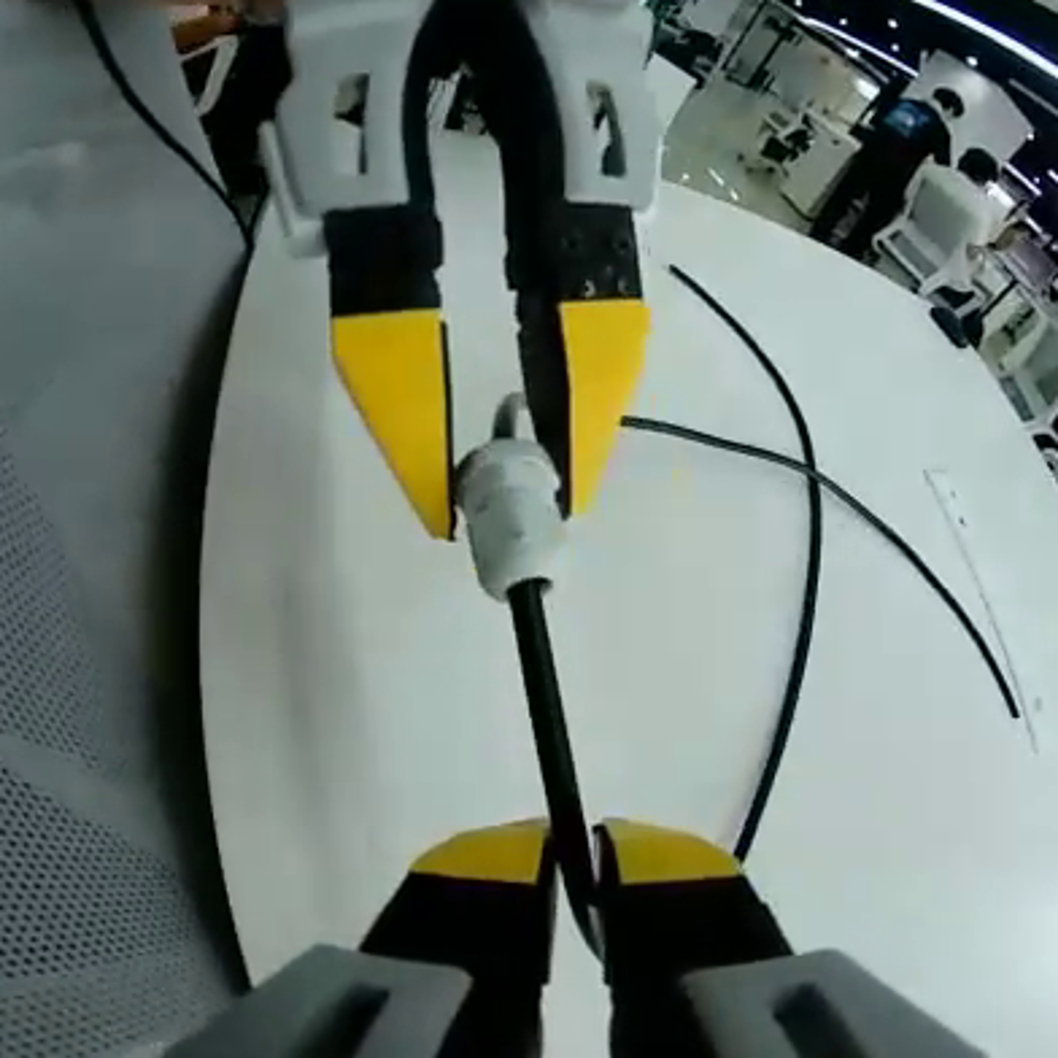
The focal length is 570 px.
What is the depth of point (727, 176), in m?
3.102
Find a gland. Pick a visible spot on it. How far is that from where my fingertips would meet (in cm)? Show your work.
Where the fingertips would meet: at (603, 833), depth ≈ 12.5 cm
Gland: at (514, 516), depth ≈ 10.4 cm
Forward = object depth − fingertip depth = 10.4 − 12.5 = -2.1 cm
Right of the fingertips ≈ -1.7 cm
Down from the fingertips ≈ -7.2 cm
Straight-line distance = √(forward² + right² + down²) = √((-2.1)² + (-1.7)² + (-7.2)²) = 7.7 cm
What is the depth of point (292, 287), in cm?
27.7
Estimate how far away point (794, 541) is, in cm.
34.0
